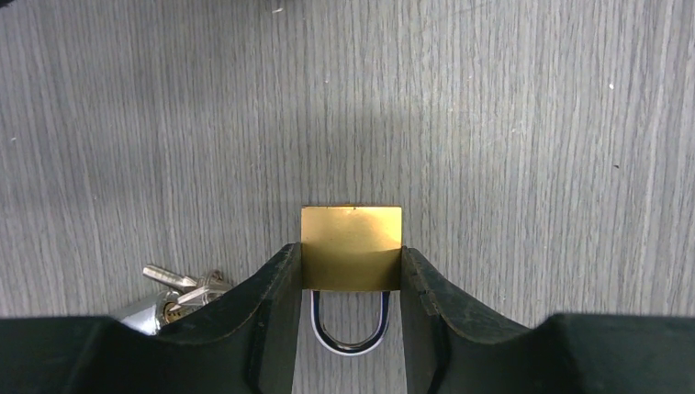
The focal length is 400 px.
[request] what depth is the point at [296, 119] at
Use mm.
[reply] About 161 mm from the camera.
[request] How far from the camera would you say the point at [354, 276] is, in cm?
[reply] Maybe 14.2 cm.
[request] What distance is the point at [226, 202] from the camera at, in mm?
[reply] I'd estimate 169 mm.
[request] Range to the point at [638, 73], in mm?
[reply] The point at [638, 73] sits about 146 mm away.
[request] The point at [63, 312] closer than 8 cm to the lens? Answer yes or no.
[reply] No
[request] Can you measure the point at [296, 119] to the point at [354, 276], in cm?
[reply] That's roughly 6.7 cm.
